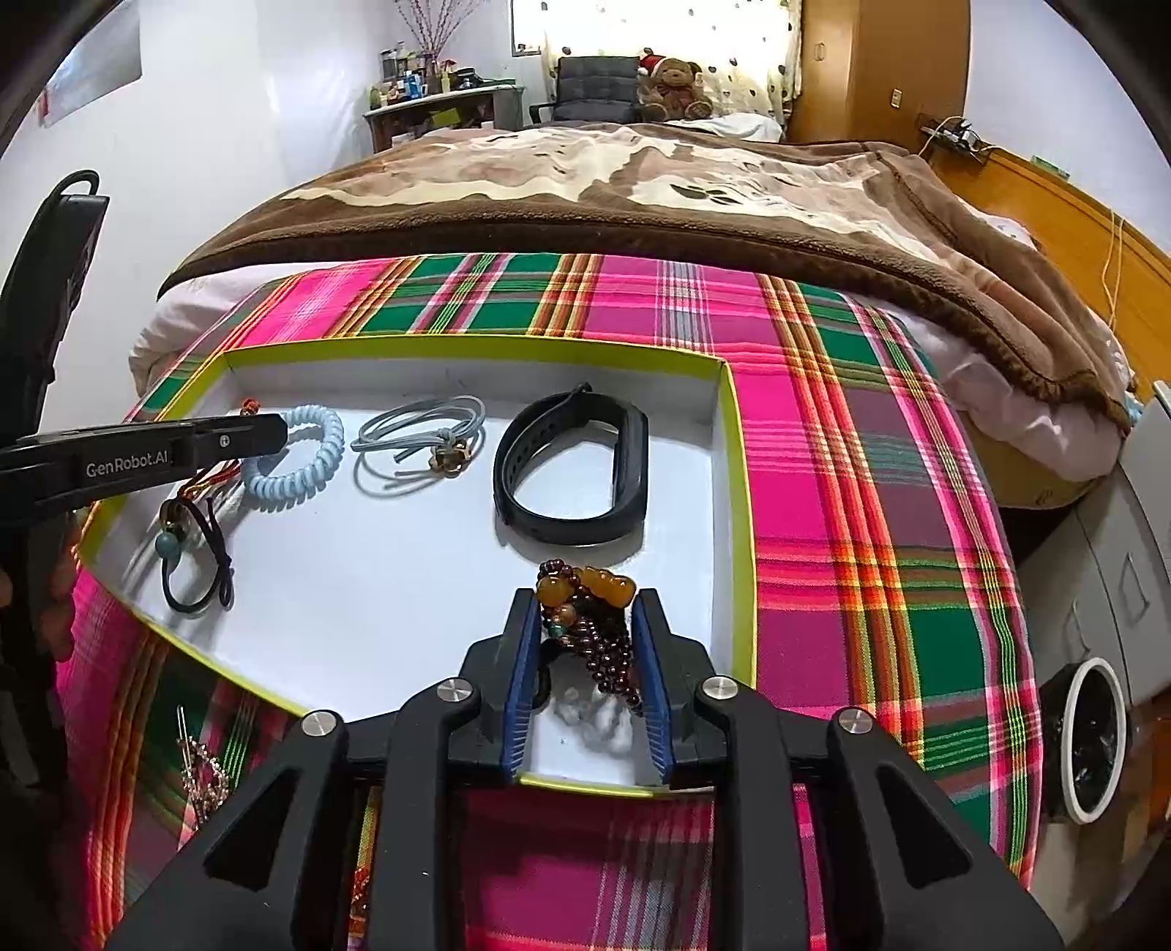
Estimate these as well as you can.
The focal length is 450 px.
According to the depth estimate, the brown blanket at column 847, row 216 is 70 cm from the camera.
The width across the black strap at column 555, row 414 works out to 5 cm.
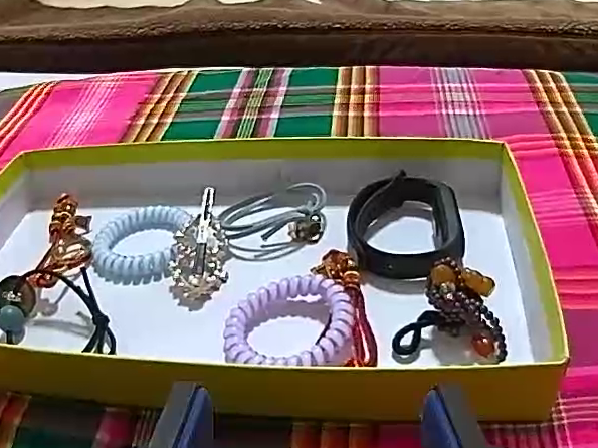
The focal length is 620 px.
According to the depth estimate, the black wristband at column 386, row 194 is 31 cm from the camera.
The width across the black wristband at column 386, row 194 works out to 5 cm.
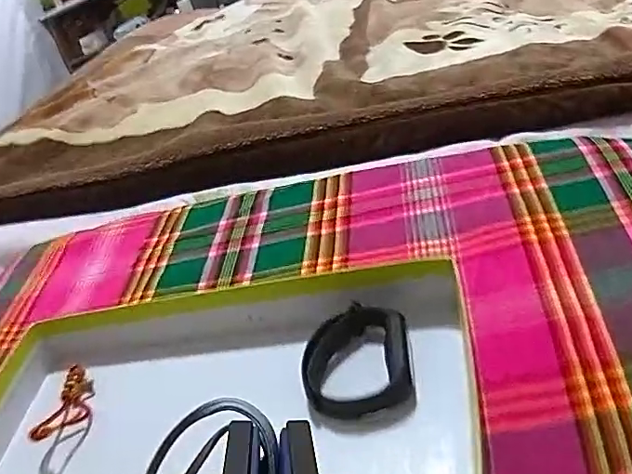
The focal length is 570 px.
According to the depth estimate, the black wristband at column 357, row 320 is 30 cm from the camera.
